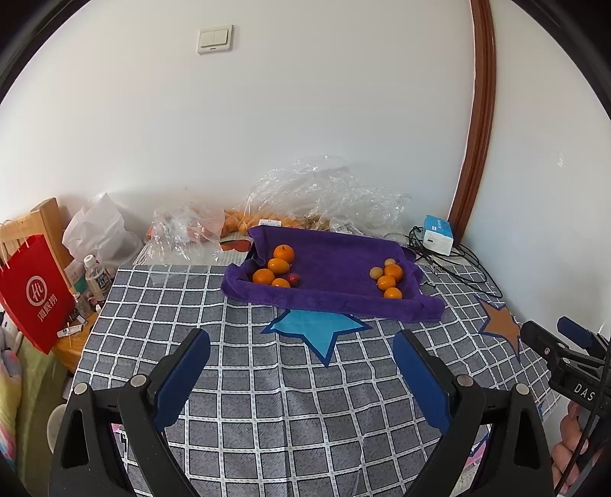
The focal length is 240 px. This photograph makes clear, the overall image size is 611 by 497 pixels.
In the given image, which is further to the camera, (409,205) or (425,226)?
(409,205)

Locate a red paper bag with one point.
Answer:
(32, 291)

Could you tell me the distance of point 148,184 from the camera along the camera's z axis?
54.8cm

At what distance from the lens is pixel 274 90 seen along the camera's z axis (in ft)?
1.528

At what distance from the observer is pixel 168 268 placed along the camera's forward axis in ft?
1.367

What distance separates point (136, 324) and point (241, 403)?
0.733 ft

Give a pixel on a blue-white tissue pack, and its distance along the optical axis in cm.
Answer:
(438,233), 56.3 cm

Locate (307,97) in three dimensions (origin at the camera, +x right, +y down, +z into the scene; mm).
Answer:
(16, -423, 483)

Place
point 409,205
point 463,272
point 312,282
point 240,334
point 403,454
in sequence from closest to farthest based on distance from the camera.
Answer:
point 403,454, point 240,334, point 312,282, point 463,272, point 409,205

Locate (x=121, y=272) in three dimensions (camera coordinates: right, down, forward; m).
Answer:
(-0.374, 0.014, 0.383)

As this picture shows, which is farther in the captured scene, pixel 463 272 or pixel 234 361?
pixel 463 272

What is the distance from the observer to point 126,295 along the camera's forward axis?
0.355m

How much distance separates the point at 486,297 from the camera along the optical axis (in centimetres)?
44.3

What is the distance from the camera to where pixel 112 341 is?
26.9 centimetres

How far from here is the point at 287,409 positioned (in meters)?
0.244

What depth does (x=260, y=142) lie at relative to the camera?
1.770 ft

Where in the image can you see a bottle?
[97, 279]

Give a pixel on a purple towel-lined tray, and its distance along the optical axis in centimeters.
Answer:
(328,264), 48.9 centimeters

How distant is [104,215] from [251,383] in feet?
1.793

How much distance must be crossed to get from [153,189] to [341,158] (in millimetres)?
542

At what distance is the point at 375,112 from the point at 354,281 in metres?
0.459
